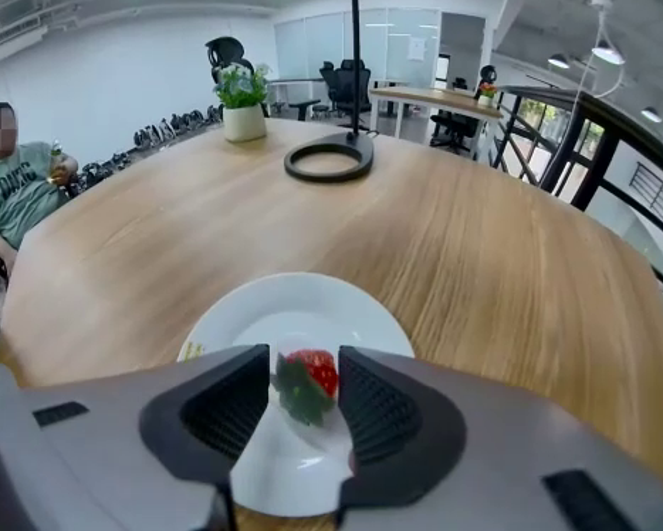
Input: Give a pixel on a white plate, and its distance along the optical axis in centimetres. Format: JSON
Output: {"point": [293, 305], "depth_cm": 16.0}
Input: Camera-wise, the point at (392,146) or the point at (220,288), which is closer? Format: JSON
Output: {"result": "point at (220,288)"}
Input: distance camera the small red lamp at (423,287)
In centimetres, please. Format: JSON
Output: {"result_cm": null}
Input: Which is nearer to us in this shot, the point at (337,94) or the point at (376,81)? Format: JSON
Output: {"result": "point at (337,94)"}
